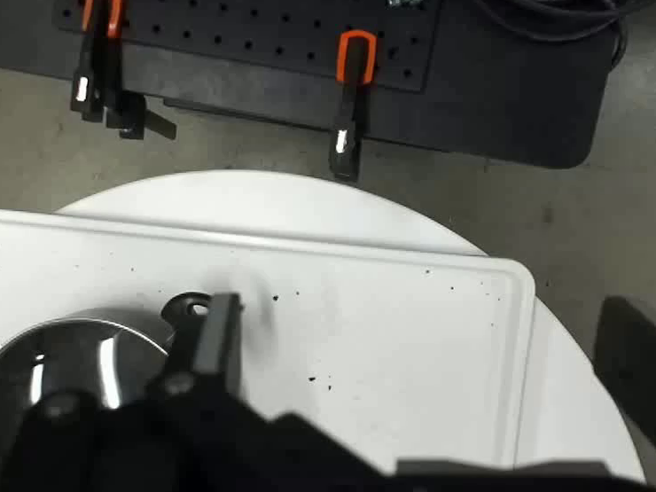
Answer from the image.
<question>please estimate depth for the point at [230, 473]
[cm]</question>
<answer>9.4cm from the camera.</answer>
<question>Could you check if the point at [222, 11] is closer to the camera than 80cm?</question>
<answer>yes</answer>
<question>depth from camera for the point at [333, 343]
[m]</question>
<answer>Around 0.693m.</answer>
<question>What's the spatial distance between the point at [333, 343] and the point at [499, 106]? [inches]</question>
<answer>It's about 12.2in.</answer>
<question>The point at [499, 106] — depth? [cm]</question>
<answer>50.1cm from the camera.</answer>
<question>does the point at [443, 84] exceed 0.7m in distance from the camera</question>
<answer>no</answer>
